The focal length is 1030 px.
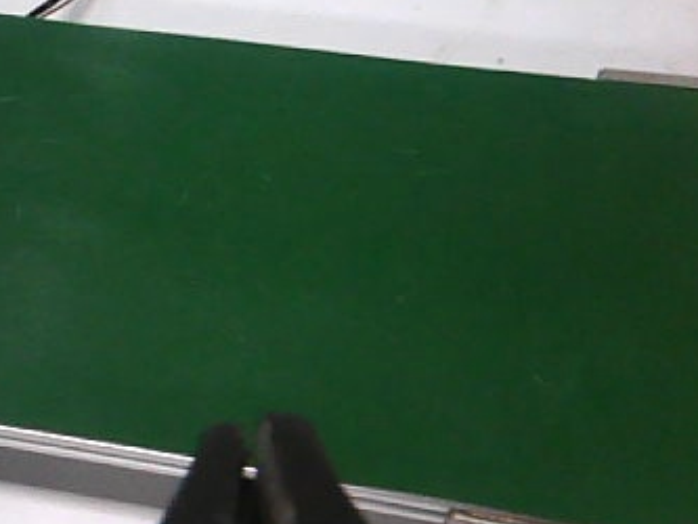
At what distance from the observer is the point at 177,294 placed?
315 millimetres

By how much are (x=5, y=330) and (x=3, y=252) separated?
2.7 cm

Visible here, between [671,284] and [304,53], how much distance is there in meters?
0.140

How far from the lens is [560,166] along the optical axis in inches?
13.23

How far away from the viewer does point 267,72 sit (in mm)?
351

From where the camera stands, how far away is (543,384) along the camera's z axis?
11.97 inches

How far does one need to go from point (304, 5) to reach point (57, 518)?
0.787 feet

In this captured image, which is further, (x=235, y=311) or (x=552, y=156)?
(x=552, y=156)

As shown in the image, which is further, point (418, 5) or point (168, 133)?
point (418, 5)

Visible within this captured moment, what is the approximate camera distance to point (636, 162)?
1.106 feet

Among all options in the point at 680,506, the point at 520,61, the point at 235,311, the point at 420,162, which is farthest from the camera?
the point at 520,61

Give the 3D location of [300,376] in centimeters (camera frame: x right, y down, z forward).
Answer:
(-1.4, 3.3, 30.4)

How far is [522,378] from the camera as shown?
1.000 ft

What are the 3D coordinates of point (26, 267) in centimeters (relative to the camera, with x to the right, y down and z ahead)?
(-10.2, 0.2, 31.8)

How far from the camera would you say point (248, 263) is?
32.0 cm

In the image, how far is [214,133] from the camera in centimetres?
34.0

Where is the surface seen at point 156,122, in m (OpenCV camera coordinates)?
(-0.065, -0.047, 0.342)

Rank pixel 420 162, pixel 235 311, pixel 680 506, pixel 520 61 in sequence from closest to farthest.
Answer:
pixel 680 506 < pixel 235 311 < pixel 420 162 < pixel 520 61

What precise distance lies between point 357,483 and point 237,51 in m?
0.154

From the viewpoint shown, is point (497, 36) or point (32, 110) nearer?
point (32, 110)

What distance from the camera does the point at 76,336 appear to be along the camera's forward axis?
308 mm

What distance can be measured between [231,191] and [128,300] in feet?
0.161

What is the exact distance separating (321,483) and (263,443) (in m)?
0.012
